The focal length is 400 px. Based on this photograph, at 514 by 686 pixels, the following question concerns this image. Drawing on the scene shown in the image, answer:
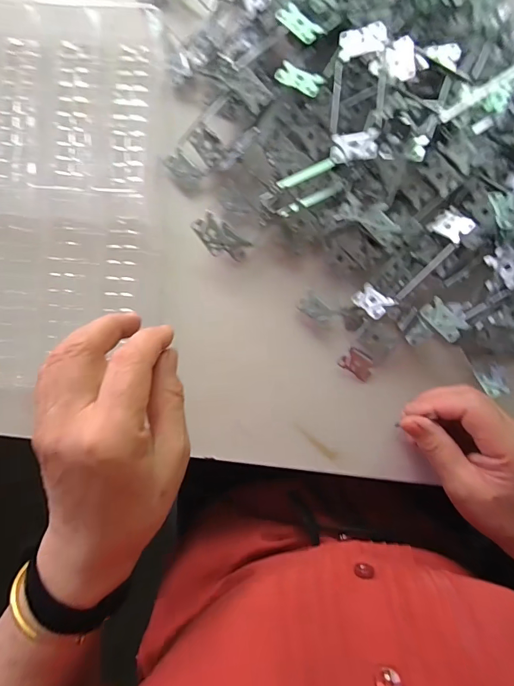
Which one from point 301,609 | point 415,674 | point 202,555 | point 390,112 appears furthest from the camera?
point 202,555

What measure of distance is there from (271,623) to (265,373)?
0.629ft

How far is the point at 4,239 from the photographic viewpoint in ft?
1.148

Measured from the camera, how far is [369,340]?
35.1 cm

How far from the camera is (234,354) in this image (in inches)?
14.28

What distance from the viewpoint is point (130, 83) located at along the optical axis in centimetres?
36.0

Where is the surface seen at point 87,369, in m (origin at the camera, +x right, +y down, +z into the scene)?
(-0.093, 0.014, 0.217)

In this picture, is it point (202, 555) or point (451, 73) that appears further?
point (202, 555)

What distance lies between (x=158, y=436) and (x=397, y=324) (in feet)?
0.770

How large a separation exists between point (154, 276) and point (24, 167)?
14.9cm

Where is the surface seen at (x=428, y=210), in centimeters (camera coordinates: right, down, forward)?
(14.6, -11.3, 33.5)

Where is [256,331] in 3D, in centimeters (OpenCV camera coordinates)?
(-0.1, -1.1, 36.3)

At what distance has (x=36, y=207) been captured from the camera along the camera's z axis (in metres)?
0.352

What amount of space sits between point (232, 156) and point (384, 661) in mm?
362

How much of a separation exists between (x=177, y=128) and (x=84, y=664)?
0.438 meters

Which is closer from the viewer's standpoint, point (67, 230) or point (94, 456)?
point (94, 456)

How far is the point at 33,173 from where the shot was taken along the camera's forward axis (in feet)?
1.155

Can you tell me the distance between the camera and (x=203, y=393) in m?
0.358

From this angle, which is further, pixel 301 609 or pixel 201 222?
pixel 201 222

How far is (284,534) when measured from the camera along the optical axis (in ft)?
1.234

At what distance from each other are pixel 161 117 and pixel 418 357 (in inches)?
12.57

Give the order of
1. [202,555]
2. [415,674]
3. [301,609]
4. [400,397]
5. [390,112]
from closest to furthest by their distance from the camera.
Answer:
[415,674] → [301,609] → [390,112] → [400,397] → [202,555]

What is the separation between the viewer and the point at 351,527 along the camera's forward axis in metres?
0.399
